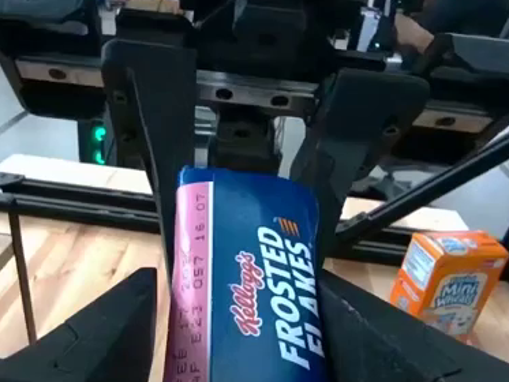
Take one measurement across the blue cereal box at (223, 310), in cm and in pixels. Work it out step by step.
Physical size: about 3.2 cm
Edge pixels: (171, 310), (318, 310)
Apparent size = 318 - 171 = 147 px
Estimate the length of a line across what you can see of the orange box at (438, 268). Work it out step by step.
Physical size: about 8.7 cm
Edge pixels: (407, 253), (489, 294)
Apparent size = sqrt((489 - 407)^2 + (294 - 253)^2) = 92 px
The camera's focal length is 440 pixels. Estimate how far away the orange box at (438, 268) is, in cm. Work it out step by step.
Depth = focal length * physical size / apparent size = 440 * 8.7 / 92 = 41.6 cm
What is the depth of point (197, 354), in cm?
8.8
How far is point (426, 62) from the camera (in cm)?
14.6
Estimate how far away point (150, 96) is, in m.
0.132
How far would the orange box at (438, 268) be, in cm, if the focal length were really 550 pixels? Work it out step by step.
Depth = focal length * physical size / apparent size = 550 * 8.7 / 92 = 52.0 cm
